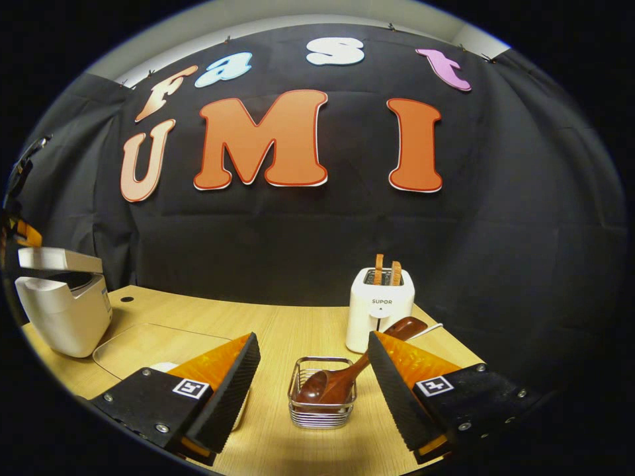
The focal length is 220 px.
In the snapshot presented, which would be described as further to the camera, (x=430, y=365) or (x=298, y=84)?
(x=298, y=84)

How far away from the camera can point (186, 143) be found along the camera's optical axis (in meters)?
0.445

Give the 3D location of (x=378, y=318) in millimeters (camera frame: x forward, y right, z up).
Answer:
(312, 101, -149)

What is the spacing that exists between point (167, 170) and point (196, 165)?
0.110 m

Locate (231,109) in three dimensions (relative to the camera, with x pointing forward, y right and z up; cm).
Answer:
(42.4, -22.2, 38.6)

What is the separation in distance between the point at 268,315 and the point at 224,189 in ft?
1.243

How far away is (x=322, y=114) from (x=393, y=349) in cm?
52.5

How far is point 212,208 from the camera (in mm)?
482

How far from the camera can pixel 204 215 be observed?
487 millimetres

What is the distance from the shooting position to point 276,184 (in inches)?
18.11

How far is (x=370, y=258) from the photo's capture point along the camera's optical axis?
0.513 m

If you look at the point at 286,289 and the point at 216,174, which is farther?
the point at 286,289

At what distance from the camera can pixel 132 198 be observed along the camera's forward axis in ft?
1.550

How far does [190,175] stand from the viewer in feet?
1.514

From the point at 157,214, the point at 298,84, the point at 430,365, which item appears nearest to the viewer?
the point at 430,365

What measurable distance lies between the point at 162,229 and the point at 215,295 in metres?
0.276

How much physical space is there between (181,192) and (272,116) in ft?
1.068

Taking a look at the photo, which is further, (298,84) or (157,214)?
(157,214)

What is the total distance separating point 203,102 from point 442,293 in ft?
3.131

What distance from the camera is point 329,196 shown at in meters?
0.472

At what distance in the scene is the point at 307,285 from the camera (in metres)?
0.538

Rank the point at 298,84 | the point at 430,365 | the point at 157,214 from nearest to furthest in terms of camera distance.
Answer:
the point at 430,365 → the point at 298,84 → the point at 157,214

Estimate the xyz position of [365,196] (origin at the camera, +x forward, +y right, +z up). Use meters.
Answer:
(0.471, 0.111, 0.110)
